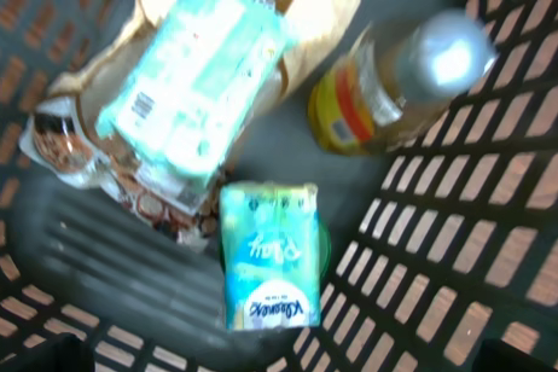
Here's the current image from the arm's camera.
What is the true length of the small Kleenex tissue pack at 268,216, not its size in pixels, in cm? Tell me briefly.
Maybe 7.4 centimeters.
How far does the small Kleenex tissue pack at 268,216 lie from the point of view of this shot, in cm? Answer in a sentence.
The small Kleenex tissue pack at 268,216 sits about 19.8 centimeters away.
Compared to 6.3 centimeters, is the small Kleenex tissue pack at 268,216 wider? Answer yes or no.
No
